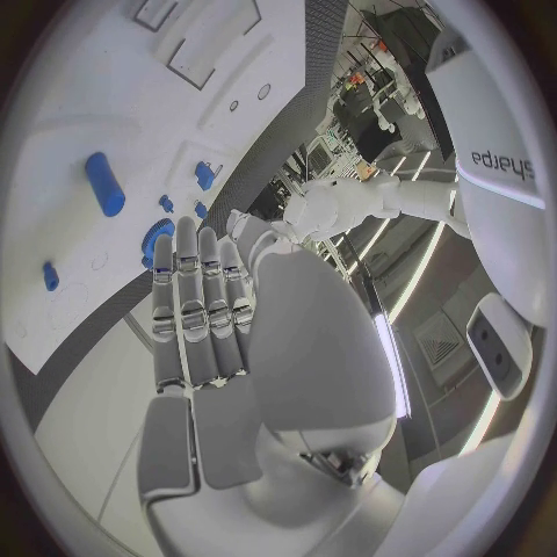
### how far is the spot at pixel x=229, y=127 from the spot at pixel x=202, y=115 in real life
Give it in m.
~0.057 meters

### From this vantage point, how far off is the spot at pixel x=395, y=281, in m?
~2.722 meters

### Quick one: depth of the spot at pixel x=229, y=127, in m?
~0.172 meters

